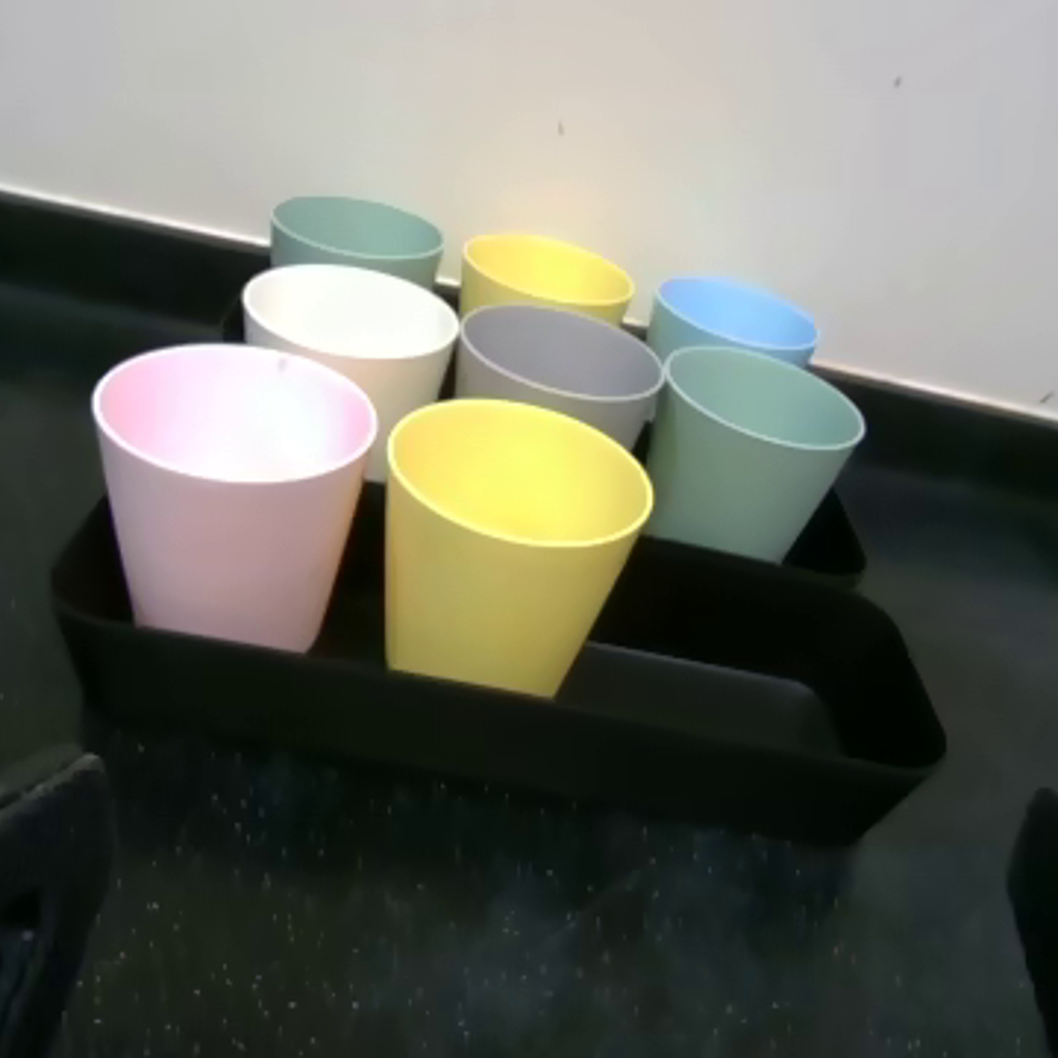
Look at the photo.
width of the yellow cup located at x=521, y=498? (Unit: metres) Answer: Something like 0.063 m.
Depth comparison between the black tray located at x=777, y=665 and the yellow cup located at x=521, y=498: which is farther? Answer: The black tray is further away.
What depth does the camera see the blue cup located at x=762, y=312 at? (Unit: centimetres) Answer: I'd estimate 44.7 cm.
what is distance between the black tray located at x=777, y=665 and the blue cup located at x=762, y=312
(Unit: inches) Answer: It comes to 7.0 in.
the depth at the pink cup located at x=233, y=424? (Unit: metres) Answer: Maybe 0.292 m.
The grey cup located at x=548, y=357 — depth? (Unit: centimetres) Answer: 37.6 cm, roughly.
